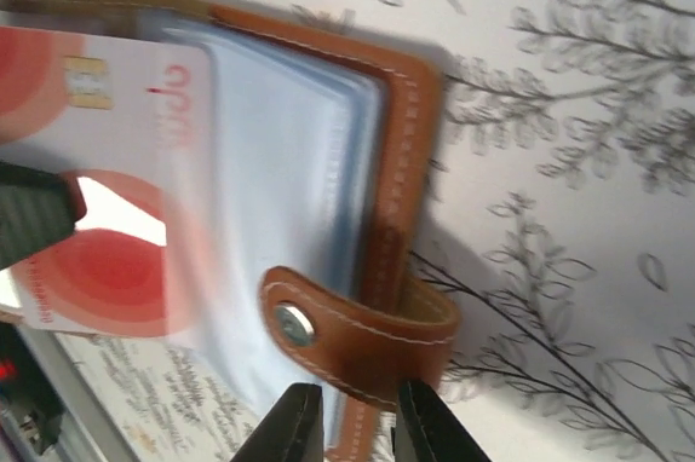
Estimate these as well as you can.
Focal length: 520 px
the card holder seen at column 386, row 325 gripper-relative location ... Right 0.3 cm / up 1.8 cm / forward 0.1 cm
